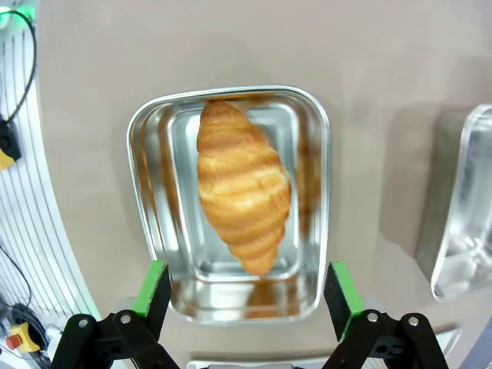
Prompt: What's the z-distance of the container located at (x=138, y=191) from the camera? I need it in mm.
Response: roughly 177 mm

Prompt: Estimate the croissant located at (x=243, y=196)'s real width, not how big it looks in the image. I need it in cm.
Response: roughly 6.5 cm

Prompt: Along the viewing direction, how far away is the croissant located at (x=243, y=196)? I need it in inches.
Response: roughly 7.3 in

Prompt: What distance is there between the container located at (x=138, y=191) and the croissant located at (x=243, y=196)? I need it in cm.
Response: roughly 7.1 cm

